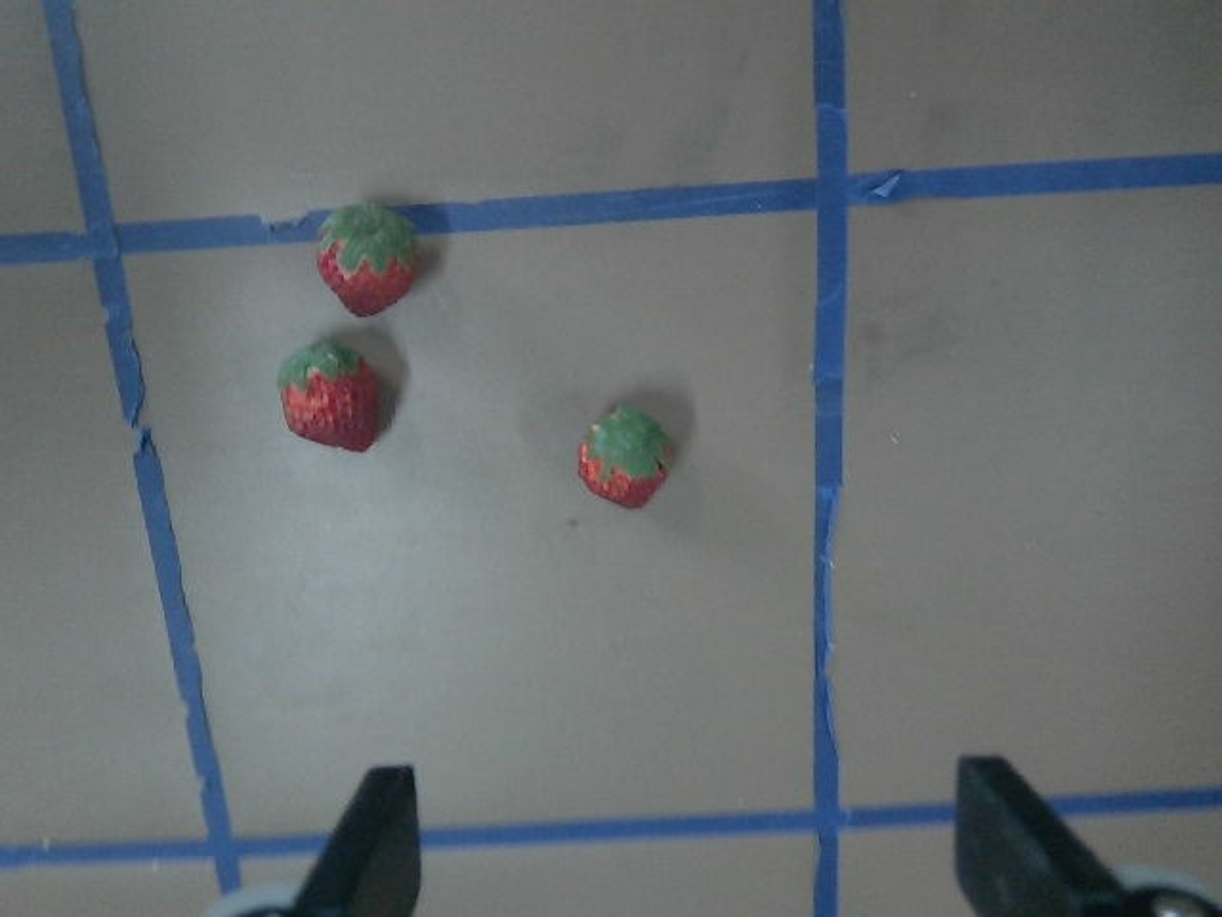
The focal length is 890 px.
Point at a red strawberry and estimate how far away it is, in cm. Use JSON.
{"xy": [329, 383], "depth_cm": 28.3}
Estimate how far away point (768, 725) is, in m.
0.345
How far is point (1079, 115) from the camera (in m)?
0.287
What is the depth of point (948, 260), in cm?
29.9
